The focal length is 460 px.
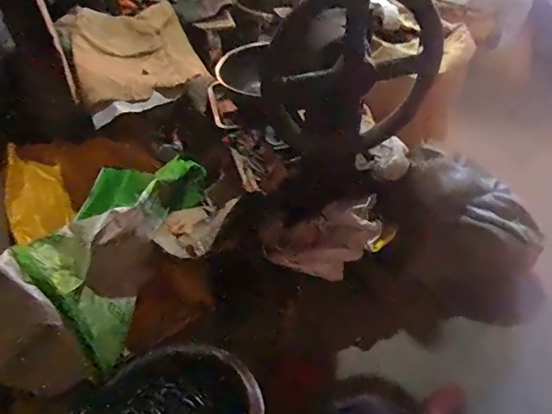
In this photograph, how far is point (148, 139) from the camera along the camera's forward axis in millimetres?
1322

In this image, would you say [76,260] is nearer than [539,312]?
Yes

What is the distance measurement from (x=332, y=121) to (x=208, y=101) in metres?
0.462

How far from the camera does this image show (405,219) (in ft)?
3.751

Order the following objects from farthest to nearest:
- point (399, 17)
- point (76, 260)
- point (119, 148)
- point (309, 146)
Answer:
1. point (119, 148)
2. point (399, 17)
3. point (309, 146)
4. point (76, 260)

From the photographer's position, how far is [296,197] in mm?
1091

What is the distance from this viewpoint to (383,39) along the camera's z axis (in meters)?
1.197

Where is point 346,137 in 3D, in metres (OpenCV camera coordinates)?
(0.157, -0.154, 1.013)

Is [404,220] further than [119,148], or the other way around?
[119,148]

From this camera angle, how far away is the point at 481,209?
1.163m

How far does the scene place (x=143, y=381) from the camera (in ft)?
3.153

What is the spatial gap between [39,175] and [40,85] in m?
0.251

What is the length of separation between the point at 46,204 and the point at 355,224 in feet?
2.599

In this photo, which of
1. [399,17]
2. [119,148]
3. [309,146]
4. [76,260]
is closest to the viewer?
[76,260]

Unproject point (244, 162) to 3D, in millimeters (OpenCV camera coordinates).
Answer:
(-75, -106, 1079)

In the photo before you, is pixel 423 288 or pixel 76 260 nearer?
pixel 76 260

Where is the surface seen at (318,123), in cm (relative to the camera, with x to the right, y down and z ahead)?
(9.3, -18.4, 100.5)

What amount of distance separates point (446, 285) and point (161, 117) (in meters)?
0.913

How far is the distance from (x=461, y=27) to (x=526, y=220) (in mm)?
576

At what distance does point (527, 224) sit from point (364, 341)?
1.749ft

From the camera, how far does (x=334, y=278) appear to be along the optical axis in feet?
3.801

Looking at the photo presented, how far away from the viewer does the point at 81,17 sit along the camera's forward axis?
4.910 feet

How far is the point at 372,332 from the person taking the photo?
3.887 feet
